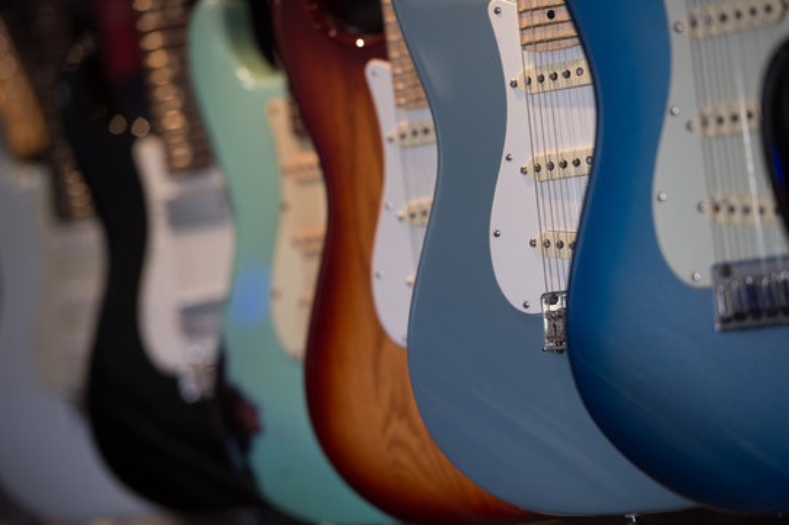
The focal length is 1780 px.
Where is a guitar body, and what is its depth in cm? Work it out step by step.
Position in the image: (121, 358)
Edges: (82, 43), (183, 506)
Apparent span = sqrt((183 - 82)**2 + (506 - 43)**2) = 474 px
True span ~ 44.5 cm
Distance from the camera = focal length * true span / apparent span = 1780 * 44.5 / 474 = 167.1 cm
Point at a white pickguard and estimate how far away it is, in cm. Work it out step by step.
Position in the image: (394, 203)
Edges: (388, 63), (403, 346)
Apparent span = sqrt((403 - 388)**2 + (346 - 63)**2) = 283 px
True span ~ 20.5 cm
Distance from the camera = focal length * true span / apparent span = 1780 * 20.5 / 283 = 128.9 cm
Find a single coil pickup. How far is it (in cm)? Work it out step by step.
Position in the image: (741, 209)
Edges: (699, 207), (779, 212)
Apparent span = sqrt((779 - 699)**2 + (212 - 207)**2) = 80 px
True span ~ 4.8 cm
Distance from the camera = focal length * true span / apparent span = 1780 * 4.8 / 80 = 106.8 cm
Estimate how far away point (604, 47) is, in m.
1.10
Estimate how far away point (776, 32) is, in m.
1.06
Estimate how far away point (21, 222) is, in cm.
185.9
